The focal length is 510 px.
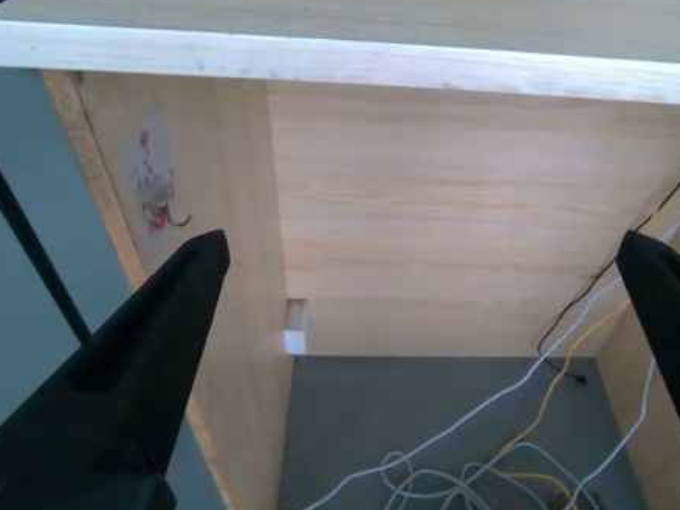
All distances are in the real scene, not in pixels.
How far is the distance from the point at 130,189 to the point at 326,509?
0.860 meters

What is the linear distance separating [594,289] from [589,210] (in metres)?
0.221

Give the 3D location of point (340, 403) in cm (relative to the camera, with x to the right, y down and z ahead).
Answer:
(0.0, 32.6, 111.4)

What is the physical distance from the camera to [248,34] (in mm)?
219

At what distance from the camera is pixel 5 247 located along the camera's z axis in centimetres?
135.1

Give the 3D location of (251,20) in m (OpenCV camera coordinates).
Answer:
(-0.038, -0.100, 0.228)

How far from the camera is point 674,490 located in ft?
3.013

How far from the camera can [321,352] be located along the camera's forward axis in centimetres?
119.0

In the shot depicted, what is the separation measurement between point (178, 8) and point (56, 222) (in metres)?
1.433

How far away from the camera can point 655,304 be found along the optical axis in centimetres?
10.9

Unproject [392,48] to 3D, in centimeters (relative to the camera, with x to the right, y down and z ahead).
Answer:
(2.2, -8.6, 21.8)

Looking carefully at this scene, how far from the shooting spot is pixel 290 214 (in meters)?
0.894

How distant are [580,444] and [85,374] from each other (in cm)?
119.4

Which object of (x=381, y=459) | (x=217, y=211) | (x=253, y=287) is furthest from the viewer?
(x=381, y=459)

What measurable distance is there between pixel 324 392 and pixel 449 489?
0.328 m

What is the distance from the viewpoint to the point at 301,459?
1.044m

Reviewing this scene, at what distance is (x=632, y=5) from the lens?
0.248 metres

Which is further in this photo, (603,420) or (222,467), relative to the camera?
(603,420)

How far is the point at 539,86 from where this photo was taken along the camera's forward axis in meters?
0.225

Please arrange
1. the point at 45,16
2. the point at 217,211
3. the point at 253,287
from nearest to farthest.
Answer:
the point at 45,16, the point at 217,211, the point at 253,287

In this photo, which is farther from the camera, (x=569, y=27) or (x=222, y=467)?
(x=222, y=467)

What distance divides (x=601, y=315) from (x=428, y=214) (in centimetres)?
50.2

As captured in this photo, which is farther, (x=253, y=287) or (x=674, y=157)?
(x=674, y=157)
